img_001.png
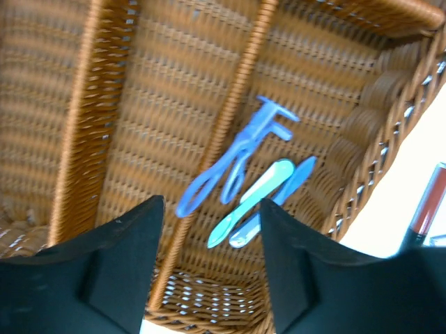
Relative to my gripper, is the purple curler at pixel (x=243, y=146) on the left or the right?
Going by the photo, right.
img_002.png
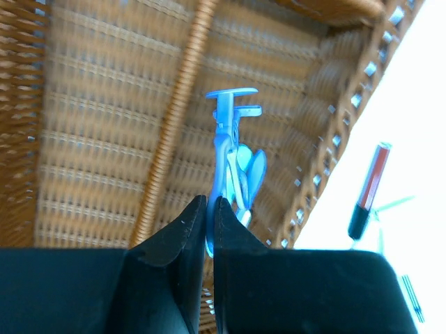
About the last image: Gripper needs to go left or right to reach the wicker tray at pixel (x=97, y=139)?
The answer is left.
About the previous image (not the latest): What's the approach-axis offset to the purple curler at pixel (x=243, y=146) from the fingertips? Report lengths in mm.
41 millimeters more.
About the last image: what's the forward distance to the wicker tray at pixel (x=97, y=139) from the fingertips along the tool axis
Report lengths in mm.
I'd say 57 millimeters.
